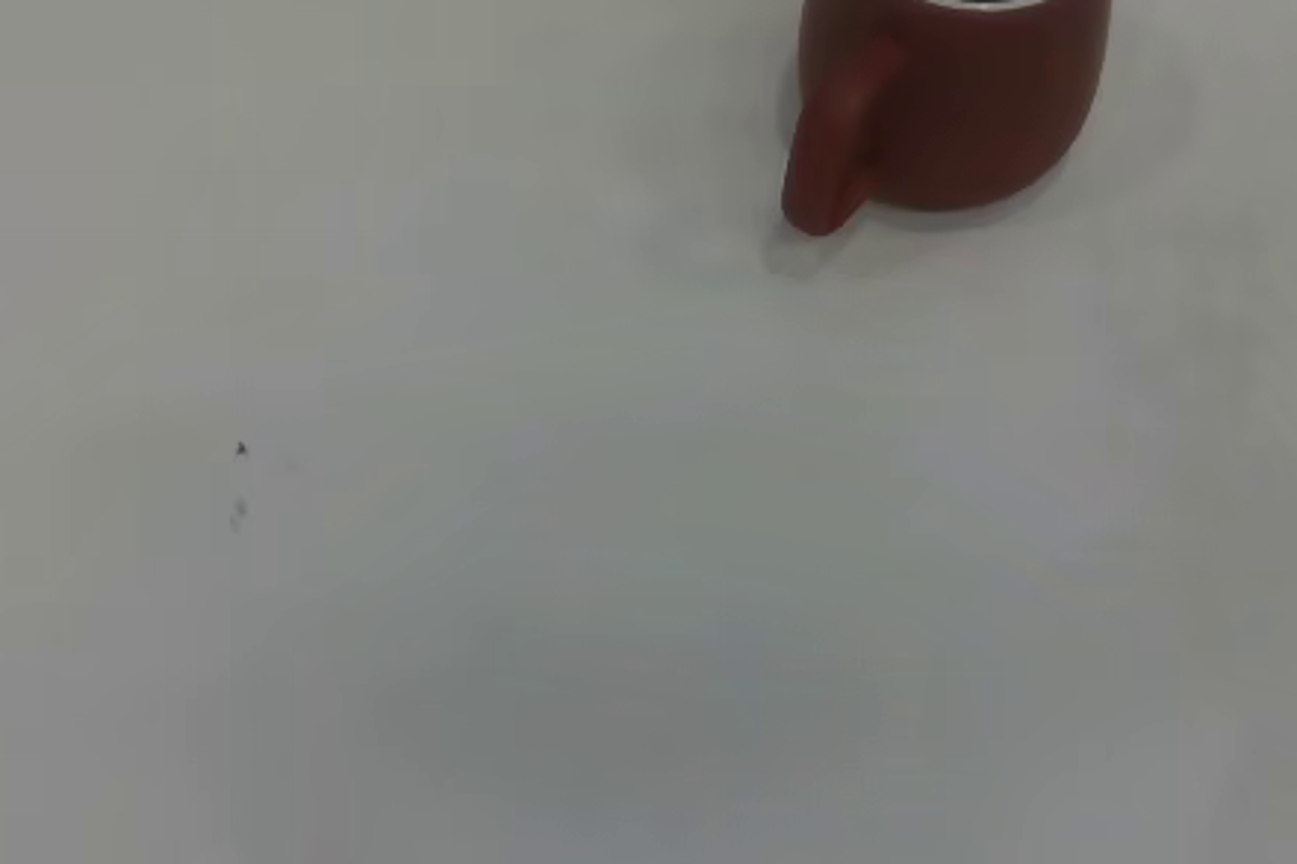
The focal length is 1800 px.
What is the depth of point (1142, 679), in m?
0.52
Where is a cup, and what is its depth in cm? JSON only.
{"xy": [950, 89], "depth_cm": 52.2}
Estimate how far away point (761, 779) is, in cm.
50.3
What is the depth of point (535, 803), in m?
0.50
